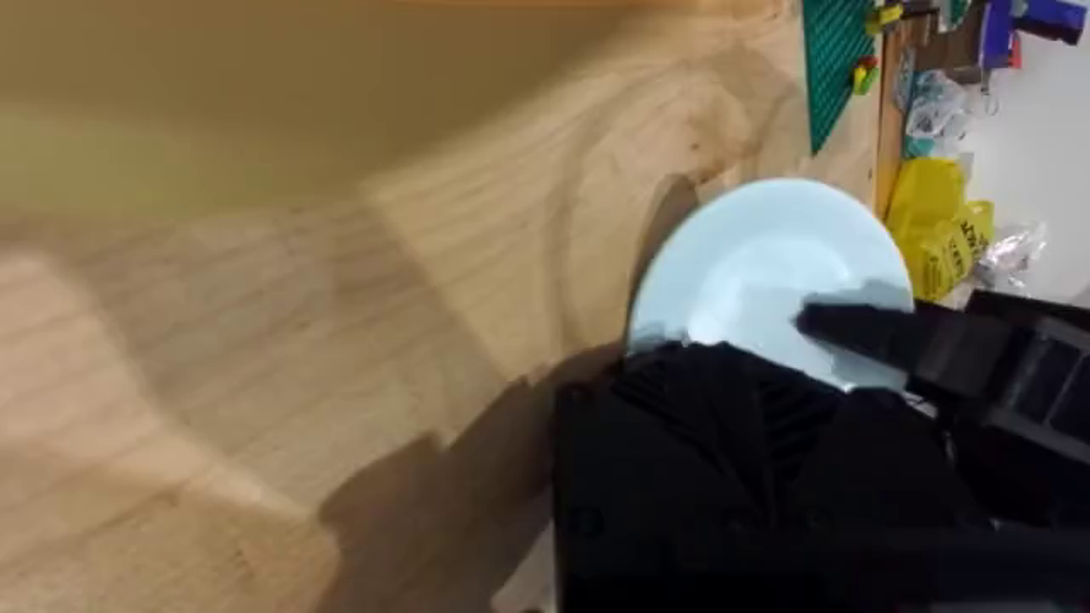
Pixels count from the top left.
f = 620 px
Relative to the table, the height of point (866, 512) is 8.2 cm.
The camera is 9.6 cm above the table.
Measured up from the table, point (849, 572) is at 8.3 cm.
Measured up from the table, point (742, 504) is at 6.4 cm.
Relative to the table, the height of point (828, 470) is 7.4 cm.
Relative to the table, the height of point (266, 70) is 0.0 cm.
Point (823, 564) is 8.0 cm above the table.
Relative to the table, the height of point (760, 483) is 6.5 cm.
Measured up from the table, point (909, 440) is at 8.4 cm.
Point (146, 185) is 0.0 cm above the table.
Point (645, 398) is 3.8 cm above the table.
